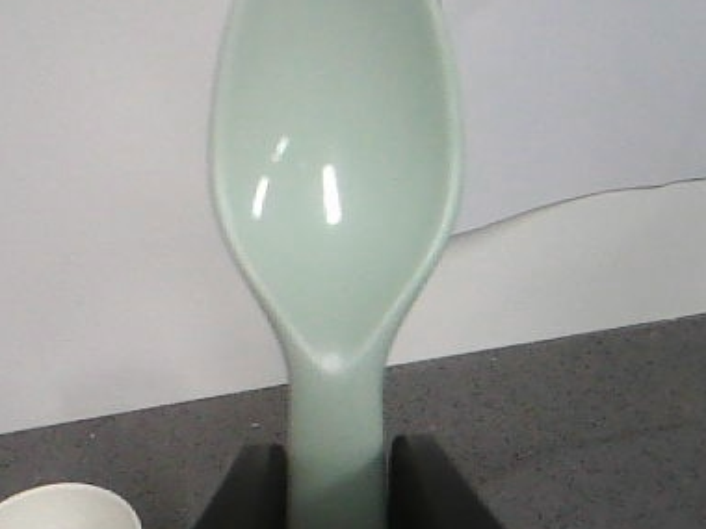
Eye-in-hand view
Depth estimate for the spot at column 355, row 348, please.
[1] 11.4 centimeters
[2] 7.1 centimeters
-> [1]
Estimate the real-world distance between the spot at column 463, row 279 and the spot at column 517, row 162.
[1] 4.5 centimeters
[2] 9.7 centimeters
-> [2]
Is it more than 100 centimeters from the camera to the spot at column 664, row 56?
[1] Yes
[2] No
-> [2]
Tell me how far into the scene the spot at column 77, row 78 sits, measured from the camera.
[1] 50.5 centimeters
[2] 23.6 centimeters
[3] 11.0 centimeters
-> [1]
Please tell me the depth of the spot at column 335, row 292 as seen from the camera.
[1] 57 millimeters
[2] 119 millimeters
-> [2]
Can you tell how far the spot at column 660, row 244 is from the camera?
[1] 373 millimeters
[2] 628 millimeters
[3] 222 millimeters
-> [2]
